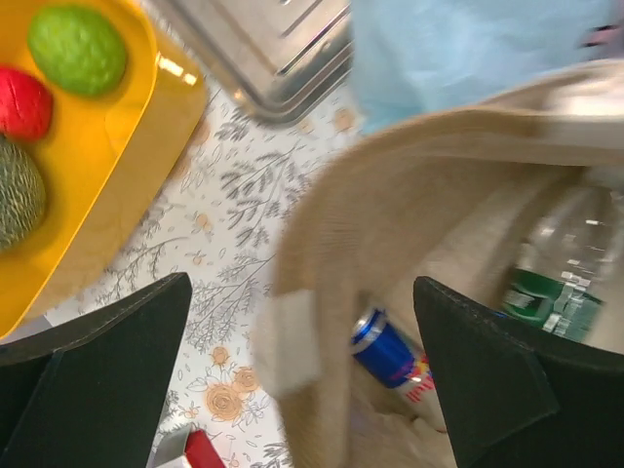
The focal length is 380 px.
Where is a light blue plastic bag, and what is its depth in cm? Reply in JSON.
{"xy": [430, 56], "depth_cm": 22.9}
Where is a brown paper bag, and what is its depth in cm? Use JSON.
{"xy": [439, 195], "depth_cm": 32.0}
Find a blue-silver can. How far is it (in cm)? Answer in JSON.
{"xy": [395, 363], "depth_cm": 31.4}
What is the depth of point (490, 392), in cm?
8.7
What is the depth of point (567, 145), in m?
0.132
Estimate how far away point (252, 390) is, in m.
0.412
